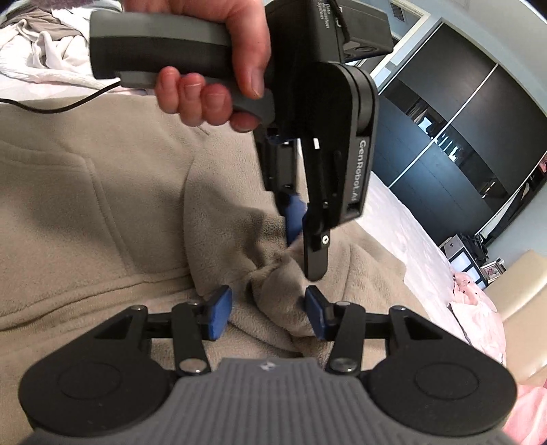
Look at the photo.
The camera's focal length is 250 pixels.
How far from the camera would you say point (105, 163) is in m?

The scene depth at point (105, 163) is 0.202 m.

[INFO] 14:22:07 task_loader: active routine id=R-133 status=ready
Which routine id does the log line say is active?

The active routine id is R-133.

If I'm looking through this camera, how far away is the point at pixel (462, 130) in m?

The camera is separated from the point at pixel (462, 130) by 1.747 m.

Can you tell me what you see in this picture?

A black game controller is in the foreground in front of rumpled beige fabric, with blue gripper fingertips just behind it and a hand holding a black device above.

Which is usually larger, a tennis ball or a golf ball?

A tennis ball is usually larger than a golf ball.

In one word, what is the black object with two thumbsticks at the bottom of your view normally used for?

Gaming

